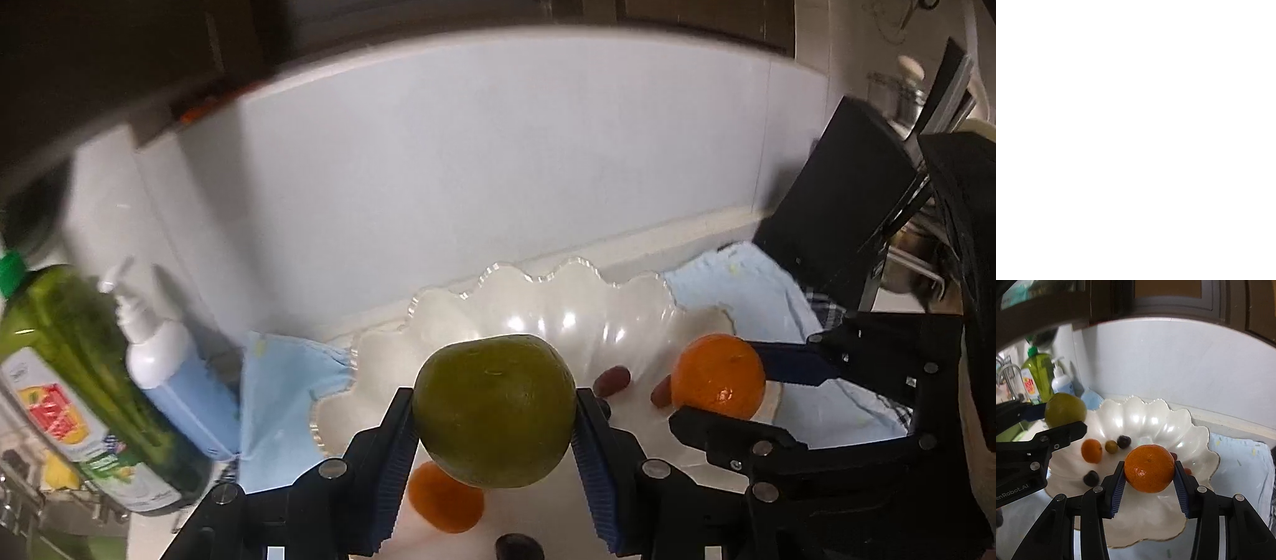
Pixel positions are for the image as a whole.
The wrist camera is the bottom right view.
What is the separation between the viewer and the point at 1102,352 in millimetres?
279

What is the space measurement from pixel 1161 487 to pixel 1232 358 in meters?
0.24

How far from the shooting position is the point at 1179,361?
0.23m

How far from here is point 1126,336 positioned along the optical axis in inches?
9.29

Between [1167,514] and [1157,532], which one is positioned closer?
[1157,532]

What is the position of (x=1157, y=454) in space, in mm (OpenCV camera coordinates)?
(17, 27, 101)

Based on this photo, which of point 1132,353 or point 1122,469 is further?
point 1132,353

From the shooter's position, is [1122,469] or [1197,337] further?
[1197,337]

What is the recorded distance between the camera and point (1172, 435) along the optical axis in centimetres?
25.6

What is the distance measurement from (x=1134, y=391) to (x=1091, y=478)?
0.21m

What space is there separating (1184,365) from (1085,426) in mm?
210

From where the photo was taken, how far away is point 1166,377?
261 mm

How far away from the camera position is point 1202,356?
8.00 inches

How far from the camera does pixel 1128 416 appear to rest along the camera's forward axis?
0.990 ft

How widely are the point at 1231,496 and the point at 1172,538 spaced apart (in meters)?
0.15

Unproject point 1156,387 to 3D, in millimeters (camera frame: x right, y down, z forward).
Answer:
(45, -73, 286)

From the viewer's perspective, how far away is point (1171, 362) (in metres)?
0.24
